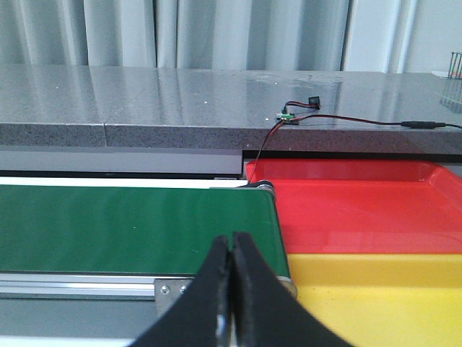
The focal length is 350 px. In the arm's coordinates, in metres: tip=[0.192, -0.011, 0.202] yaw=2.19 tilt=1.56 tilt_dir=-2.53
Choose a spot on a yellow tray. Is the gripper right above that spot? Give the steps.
Yellow tray: pixel (375, 296)
Going straight down, the gripper lands: below the image
Gap right in the image ~ 0.141 m
Gap up in the image ~ 0.189 m
Image right, in the arm's axes = (cos(yaw), sin(yaw)) = (cos(2.19), sin(2.19)) = (-0.580, 0.814)
Image up, in the arm's axes = (-sin(yaw), cos(yaw)) = (-0.814, -0.580)
Move = gap right * image right + gap up * image up = 0.141 * (-0.580, 0.814) + 0.189 * (-0.814, -0.580) = (-0.236, 0.005) m
Target = tip + move = (0.192, -0.011) + (-0.236, 0.005) = (-0.044, -0.006) m
Distance to move = sqrt((-0.236)**2 + 0.005**2) = 0.236 m
Lined up (within 0.02 m)? 0.236 >= 0.02, so no
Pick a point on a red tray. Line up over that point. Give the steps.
Red tray: pixel (361, 210)
Going straight down, the gripper lands: below the image
Gap right in the image ~ 0.187 m
Gap up in the image ~ 0.363 m
Image right, in the arm's axes = (cos(yaw), sin(yaw)) = (cos(2.19), sin(2.19)) = (-0.580, 0.814)
Image up, in the arm's axes = (-sin(yaw), cos(yaw)) = (-0.814, -0.580)
Move = gap right * image right + gap up * image up = 0.187 * (-0.580, 0.814) + 0.363 * (-0.814, -0.580) = (-0.404, -0.058) m
Target = tip + move = (0.192, -0.011) + (-0.404, -0.058) = (-0.212, -0.069) m
Distance to move = sqrt((-0.404)**2 + (-0.058)**2) = 0.408 m
Lined up before the move (within 0.02 m)? 0.408 >= 0.02, so no
